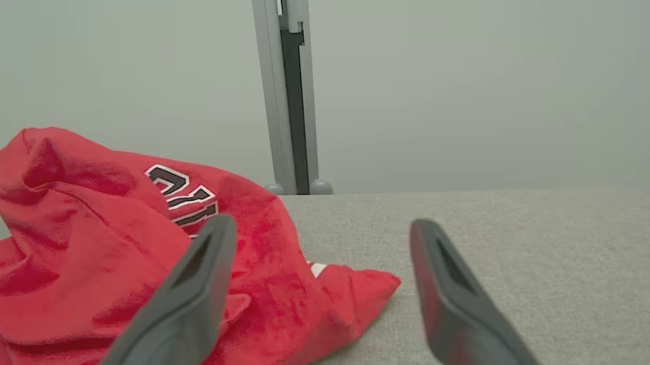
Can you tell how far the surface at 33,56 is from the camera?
~69.4 centimeters
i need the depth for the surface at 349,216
~39.3 centimeters
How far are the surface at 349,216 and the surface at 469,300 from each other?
~31.3 centimeters
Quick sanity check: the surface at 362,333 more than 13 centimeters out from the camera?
Yes
